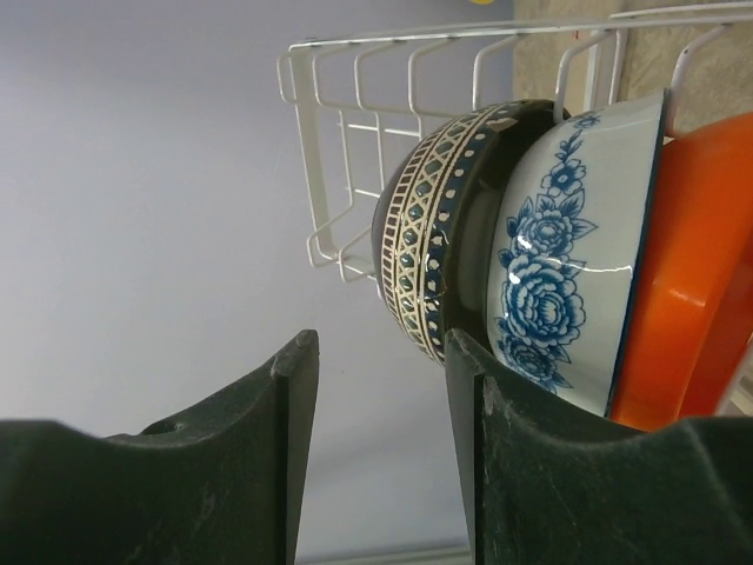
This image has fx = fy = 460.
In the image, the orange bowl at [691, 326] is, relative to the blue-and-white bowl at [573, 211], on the right.
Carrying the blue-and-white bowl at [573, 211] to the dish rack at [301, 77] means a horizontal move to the left in the frame.
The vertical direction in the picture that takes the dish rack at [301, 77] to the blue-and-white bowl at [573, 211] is down.
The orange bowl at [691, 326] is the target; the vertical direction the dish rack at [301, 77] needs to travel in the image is down.
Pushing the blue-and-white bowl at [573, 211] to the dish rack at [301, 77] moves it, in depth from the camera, farther
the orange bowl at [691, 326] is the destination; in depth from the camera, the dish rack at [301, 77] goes closer
